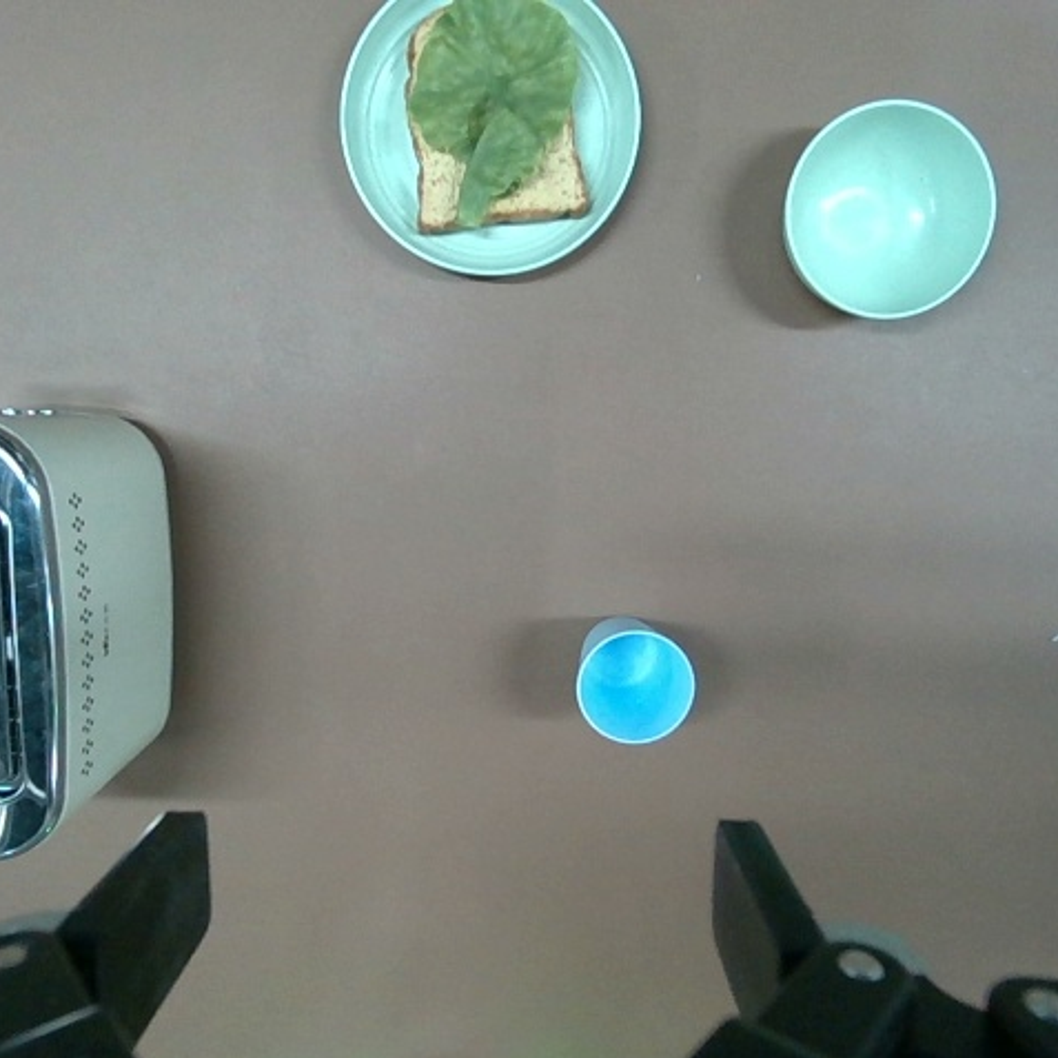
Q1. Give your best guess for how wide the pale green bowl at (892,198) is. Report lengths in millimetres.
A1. around 131 mm

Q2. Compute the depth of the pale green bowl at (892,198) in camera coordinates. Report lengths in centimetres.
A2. around 58.5 cm

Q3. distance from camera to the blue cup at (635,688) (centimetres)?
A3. around 62.7 cm

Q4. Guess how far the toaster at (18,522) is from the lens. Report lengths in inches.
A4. around 17.6 in

